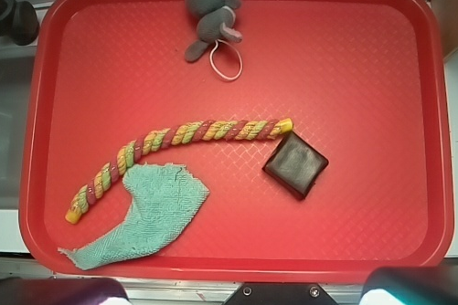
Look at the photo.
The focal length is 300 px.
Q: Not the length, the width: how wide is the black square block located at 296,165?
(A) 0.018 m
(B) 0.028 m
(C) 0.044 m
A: (C)
